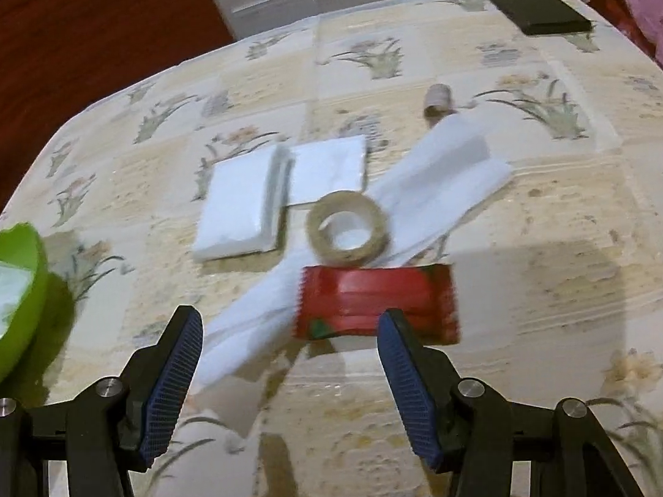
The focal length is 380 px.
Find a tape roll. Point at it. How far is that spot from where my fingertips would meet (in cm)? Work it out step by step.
Where the fingertips would meet: at (290, 319), depth ≈ 12.9 cm
Tape roll: at (346, 223), depth ≈ 18.8 cm
Ahead = object depth - fingertip depth = 18.8 - 12.9 = 5.9 cm
Right of the fingertips ≈ 2.8 cm
Down from the fingertips ≈ -3.2 cm
Distance = √(ahead² + right² + down²) = √(5.9² + 2.8² + (-3.2)²) = 7.3 cm
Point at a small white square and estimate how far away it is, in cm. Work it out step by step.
Pixel: (329, 166)
Opposite edges: (289, 176), (365, 162)
Size in the image = √((365 - 289)² + (176 - 162)²) = 77 px
True size ≈ 4.7 cm
Distance = focal length × true size / size in the image = 380 × 4.7 / 77 = 23.2 cm
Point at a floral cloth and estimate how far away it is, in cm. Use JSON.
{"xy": [608, 268], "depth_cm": 12.5}
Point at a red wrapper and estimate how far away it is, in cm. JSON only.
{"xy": [339, 301], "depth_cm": 16.1}
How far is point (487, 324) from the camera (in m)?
0.14
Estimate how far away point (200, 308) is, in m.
0.20
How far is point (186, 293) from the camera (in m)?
0.21
